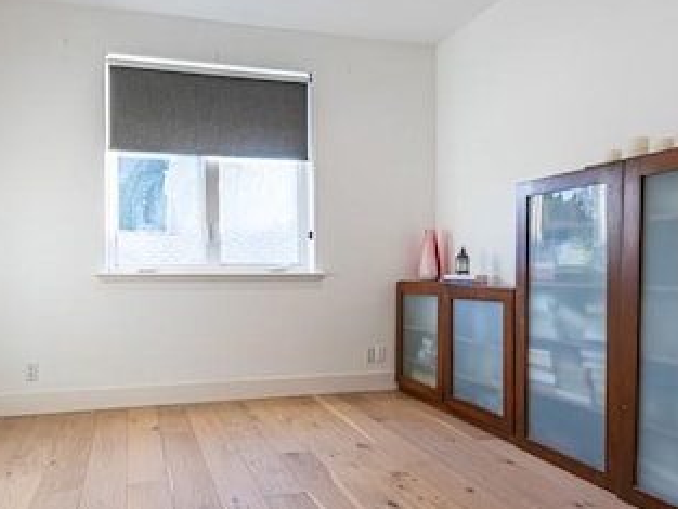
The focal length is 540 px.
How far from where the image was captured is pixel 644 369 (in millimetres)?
2348

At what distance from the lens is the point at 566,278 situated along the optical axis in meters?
2.77

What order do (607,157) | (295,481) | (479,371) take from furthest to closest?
1. (479,371)
2. (607,157)
3. (295,481)

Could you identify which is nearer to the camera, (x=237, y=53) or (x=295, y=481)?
(x=295, y=481)

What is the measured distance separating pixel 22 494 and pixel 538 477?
7.41 feet

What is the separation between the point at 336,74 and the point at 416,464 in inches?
106

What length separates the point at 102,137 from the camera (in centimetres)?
331

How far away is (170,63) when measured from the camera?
3443 millimetres

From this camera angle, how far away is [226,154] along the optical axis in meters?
3.61

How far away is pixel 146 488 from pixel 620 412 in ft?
6.61

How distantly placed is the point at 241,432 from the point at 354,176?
6.54 ft

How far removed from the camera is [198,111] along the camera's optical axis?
352 cm

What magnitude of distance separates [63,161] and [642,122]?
3188mm

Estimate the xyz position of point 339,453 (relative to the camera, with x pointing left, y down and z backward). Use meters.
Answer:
(0.03, 1.00, -2.72)

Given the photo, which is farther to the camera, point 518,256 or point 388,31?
point 388,31

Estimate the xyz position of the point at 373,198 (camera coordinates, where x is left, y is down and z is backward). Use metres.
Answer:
(-0.22, -0.42, -4.07)

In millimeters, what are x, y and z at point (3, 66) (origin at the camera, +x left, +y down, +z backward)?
(2108, -1180, -3080)

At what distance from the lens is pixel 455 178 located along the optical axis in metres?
4.03

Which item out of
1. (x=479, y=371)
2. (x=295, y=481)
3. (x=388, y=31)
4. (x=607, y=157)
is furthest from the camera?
(x=388, y=31)

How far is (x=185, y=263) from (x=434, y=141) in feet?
6.91

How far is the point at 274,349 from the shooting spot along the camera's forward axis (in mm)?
3756

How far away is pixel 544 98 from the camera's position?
3258 mm
